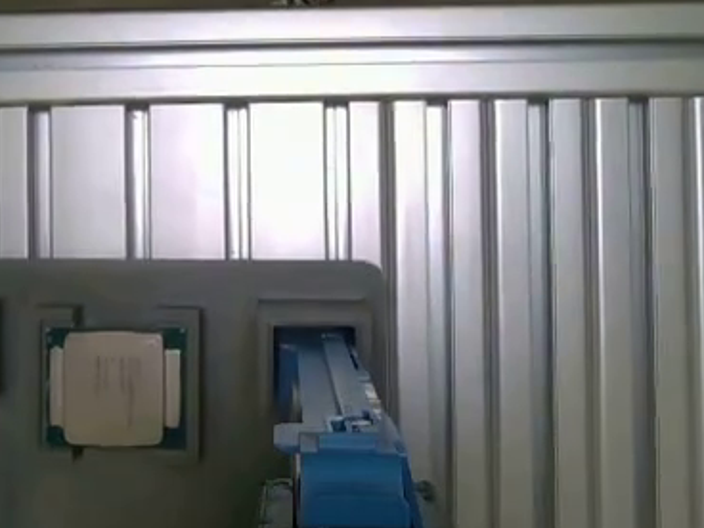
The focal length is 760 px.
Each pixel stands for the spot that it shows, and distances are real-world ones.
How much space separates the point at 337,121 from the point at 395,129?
0.023 meters

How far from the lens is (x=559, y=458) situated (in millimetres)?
306

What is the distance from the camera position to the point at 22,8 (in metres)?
1.077

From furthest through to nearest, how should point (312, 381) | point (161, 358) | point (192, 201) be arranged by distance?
1. point (192, 201)
2. point (161, 358)
3. point (312, 381)

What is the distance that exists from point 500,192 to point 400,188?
0.129ft

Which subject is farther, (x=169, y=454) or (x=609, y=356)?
(x=609, y=356)

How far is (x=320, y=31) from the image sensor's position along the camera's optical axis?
0.960 feet

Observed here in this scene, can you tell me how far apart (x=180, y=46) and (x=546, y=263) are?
0.550 ft

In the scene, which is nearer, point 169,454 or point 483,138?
point 169,454

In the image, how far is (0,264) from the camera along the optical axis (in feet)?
0.918

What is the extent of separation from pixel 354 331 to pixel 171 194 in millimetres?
94

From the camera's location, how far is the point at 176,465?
0.943ft

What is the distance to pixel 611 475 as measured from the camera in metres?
0.308

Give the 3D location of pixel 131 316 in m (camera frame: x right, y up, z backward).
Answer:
(-0.084, -0.020, -0.283)

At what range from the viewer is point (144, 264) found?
28.4 cm

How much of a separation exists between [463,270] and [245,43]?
12.4 cm

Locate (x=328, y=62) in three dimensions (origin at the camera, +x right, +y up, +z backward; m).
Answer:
(-0.010, 0.080, -0.295)

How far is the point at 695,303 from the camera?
30.9cm

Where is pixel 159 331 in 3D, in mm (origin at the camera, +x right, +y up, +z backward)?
(-71, -25, -274)

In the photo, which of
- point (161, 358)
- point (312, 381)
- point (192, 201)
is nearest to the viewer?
point (312, 381)

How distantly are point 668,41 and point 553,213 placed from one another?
0.083 metres

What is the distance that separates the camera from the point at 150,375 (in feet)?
0.891

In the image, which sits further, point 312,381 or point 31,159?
point 31,159
